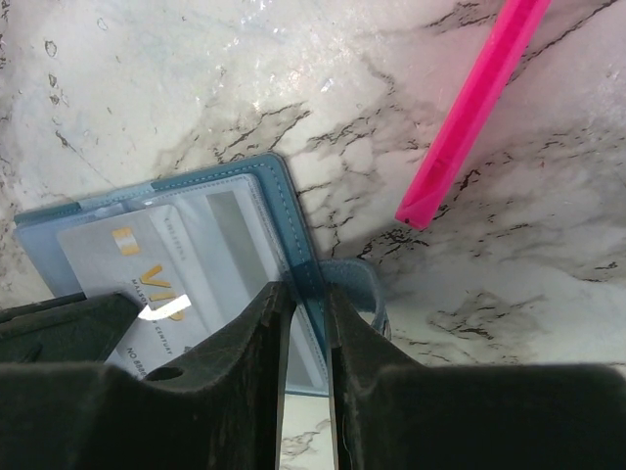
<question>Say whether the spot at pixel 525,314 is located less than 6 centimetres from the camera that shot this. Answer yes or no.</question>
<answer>No.</answer>
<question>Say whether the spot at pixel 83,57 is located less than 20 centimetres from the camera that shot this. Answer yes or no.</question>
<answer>Yes.</answer>
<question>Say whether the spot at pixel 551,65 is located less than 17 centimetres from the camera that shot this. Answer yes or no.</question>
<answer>Yes.</answer>
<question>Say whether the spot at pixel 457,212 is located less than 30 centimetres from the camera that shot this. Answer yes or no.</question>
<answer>Yes.</answer>
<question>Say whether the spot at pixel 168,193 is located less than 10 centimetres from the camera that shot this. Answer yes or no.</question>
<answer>No.</answer>
